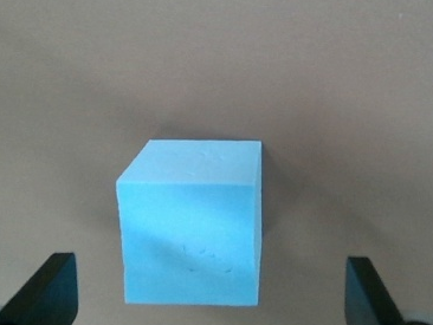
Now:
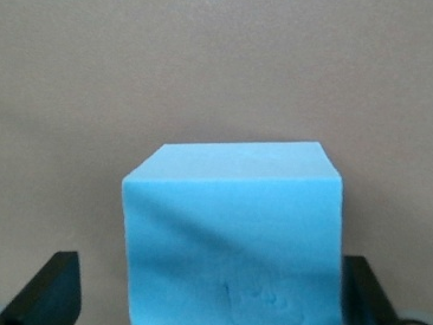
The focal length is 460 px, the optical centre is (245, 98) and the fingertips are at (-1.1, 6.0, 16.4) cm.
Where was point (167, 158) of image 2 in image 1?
[149, 157]
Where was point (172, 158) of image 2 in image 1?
[152, 158]
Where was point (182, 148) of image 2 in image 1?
[162, 145]
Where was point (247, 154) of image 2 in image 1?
[206, 154]
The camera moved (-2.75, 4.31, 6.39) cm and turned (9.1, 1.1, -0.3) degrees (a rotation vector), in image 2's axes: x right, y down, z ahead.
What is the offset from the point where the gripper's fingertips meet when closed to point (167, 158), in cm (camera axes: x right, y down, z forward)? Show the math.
In image 1: (149, 157)
Lens distortion: small
With the camera's turn undone = (149, 157) rotated by (-9.1, -1.1, 0.3) degrees = (136, 233)
Shift in y = 233 - 158 = 75 px
Pixels from centre = 233 - 98 = 135 px
Depth = (focal length · move down - pixels from centre · move ahead) / shift = (460 · 4.31 - 135 · 6.39) / 75 = (1982.6 - 862.65) / 75 = 1119.95 / 75 = 14.9 cm
Right of the camera = (x - centre x) · depth / focal length = (167 - 245) · 14.9 / 460 = -2.5 cm
Down from the camera = (y - centre y) · depth / focal length = (158 - 98) · 14.9 / 460 = 1.9 cm
From the fingertips = (right, down, depth) - fingertips = (-2.5, 1.9, 14.9) - (-1.1, 6.0, 16.4) = (-1.4, -4.1, -1.5) cm
Between the fingers? no
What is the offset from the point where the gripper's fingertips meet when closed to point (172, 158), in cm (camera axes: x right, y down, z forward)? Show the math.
In image 1: (152, 158)
Lens distortion: small
With the camera's turn undone = (152, 158) rotated by (-9.1, -1.1, 0.3) degrees = (139, 234)
Shift in y = 234 - 158 = 76 px
Pixels from centre = 234 - 98 = 136 px
Depth = (focal length · move down - pixels from centre · move ahead) / shift = (460 · 4.31 - 136 · 6.39) / 76 = (1982.6 - 869.04) / 76 = 1113.56 / 76 = 14.7 cm
Right of the camera = (x - centre x) · depth / focal length = (172 - 245) · 14.7 / 460 = -2.3 cm
Down from the camera = (y - centre y) · depth / focal length = (158 - 98) · 14.7 / 460 = 1.9 cm
From the fingertips = (right, down, depth) - fingertips = (-2.3, 1.9, 14.7) - (-1.1, 6.0, 16.4) = (-1.2, -4.1, -1.7) cm
Between the fingers? no
